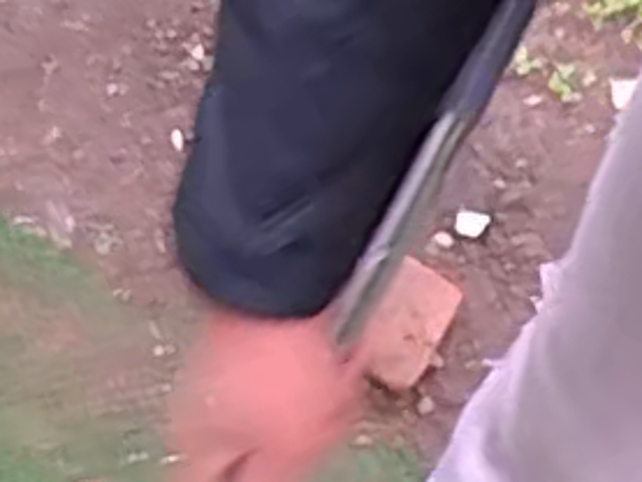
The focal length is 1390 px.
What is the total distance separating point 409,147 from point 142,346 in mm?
870

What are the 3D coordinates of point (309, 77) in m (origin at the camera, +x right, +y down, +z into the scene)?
(-0.004, -0.057, 0.487)

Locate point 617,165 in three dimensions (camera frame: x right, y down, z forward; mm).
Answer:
(146, -38, 695)

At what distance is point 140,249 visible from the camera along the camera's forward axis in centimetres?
139.7

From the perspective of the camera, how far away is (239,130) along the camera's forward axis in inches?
19.78

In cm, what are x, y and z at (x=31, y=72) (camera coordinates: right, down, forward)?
(-30.9, -17.9, 145.8)

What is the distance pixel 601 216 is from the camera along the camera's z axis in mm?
712

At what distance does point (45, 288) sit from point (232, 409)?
0.864 metres

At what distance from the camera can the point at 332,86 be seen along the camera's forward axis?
48.5 cm

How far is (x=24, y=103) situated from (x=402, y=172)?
0.992 meters

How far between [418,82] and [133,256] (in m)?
0.933

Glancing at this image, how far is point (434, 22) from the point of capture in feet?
1.575

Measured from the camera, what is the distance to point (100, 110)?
4.746 feet

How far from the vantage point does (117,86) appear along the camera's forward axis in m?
1.455

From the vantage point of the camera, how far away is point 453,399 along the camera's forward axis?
4.521 ft

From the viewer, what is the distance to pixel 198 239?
0.516 m

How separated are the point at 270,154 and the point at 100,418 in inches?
33.33
